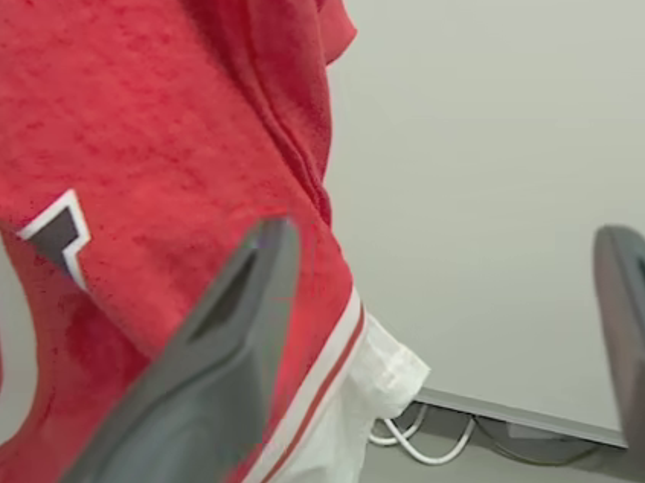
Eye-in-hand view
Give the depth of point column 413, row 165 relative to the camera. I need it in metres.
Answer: 0.770 metres
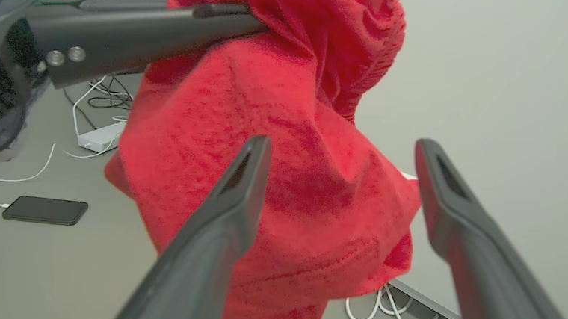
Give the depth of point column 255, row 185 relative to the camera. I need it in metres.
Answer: 0.088 metres
